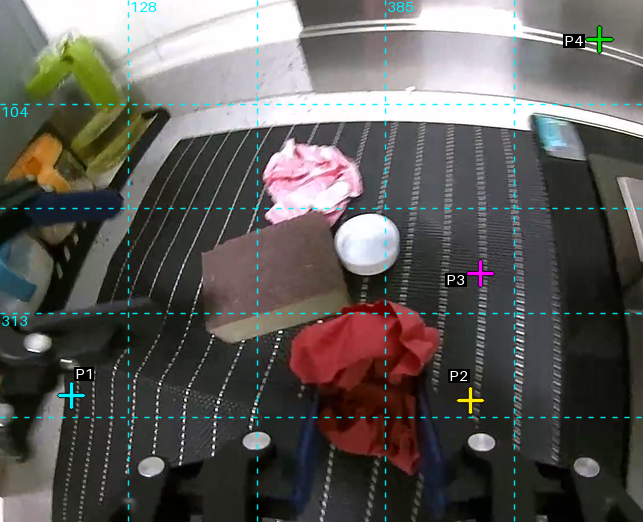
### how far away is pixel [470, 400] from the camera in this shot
Somewhere near 13.9 centimeters.

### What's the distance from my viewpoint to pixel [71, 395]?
It's roughly 19.6 centimeters from the lens.

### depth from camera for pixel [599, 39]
About 16.3 centimeters from the camera.

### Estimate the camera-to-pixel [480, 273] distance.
It's about 16.9 centimeters away.

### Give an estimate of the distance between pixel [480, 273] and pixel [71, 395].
~28.4 centimeters

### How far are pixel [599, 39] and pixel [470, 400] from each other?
It comes to 27.5 centimeters.

